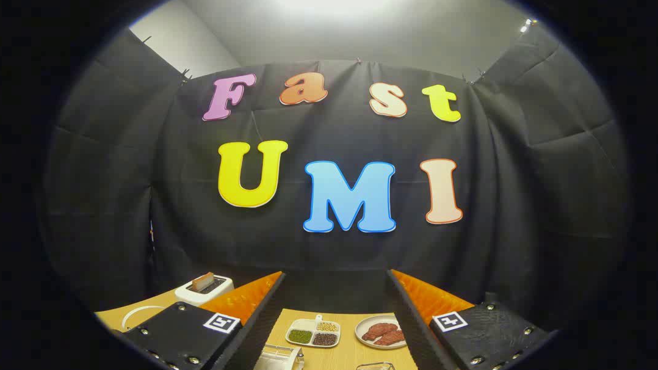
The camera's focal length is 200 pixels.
> For the log: distance between pixel (447, 176) and pixel (309, 240), in millimeters? A rough figure will do.
About 621 millimetres.
> Camera distance of pixel (413, 88), in millimeters? A rough figure will do.
About 817 millimetres.
> What is the distance between the camera and pixel (398, 56), in millimeters? A rough figure will do.
About 1198 millimetres.
> How far would I have to move to get from pixel (348, 137) to pixel (413, 88) in a straight line, in millimeters? A rough figure will do.
About 475 millimetres.
> Is it more than 600 millimetres from the camera to pixel (348, 137)? Write 1 for yes and 0 for no.
1
